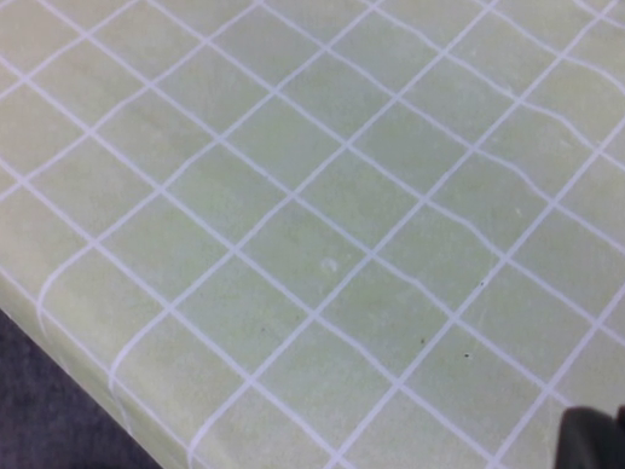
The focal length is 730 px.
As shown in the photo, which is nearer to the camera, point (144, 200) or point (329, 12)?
point (144, 200)

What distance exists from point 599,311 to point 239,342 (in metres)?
0.159

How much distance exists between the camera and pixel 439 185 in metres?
0.354

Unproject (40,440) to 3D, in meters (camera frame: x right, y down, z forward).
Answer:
(-0.390, 0.296, 1.054)

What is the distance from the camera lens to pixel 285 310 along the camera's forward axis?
320 millimetres

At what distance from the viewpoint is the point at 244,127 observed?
14.44 inches

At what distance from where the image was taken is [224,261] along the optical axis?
331 millimetres

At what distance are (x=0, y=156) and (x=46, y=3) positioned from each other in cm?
9.7

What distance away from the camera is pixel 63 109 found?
1.200 feet

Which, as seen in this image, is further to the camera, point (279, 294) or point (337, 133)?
point (337, 133)

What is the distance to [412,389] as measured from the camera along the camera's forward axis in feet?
1.001

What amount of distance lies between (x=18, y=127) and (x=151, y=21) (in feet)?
0.297

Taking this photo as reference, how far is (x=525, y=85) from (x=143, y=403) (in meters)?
0.247

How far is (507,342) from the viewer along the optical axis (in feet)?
1.039

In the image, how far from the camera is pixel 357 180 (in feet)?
1.162

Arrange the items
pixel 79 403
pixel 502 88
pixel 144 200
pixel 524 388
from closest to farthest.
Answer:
pixel 524 388, pixel 144 200, pixel 502 88, pixel 79 403

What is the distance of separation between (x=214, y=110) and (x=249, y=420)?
158 mm

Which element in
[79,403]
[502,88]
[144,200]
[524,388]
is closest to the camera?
[524,388]

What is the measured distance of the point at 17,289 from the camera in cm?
33.0

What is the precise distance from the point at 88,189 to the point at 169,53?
0.088 meters

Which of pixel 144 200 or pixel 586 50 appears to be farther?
pixel 586 50

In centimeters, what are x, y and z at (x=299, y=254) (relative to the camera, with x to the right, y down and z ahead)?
(-0.6, 0.9, 33.4)

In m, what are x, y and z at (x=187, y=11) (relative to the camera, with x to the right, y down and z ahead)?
(-0.066, -0.119, 0.400)
